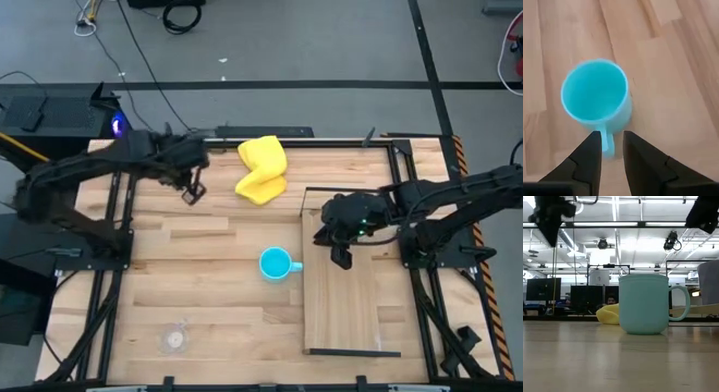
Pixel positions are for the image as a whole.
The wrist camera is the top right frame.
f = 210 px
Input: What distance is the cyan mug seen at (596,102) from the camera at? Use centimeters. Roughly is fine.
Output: It's about 32 cm away.
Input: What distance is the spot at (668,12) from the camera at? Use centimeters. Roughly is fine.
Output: It's about 39 cm away.
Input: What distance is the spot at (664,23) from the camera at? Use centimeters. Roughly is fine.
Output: It's about 38 cm away.
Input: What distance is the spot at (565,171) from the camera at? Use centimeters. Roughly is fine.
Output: It's about 6 cm away.
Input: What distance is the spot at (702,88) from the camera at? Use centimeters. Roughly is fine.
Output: It's about 33 cm away.
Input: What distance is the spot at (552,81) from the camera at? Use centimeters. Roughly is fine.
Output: It's about 37 cm away.
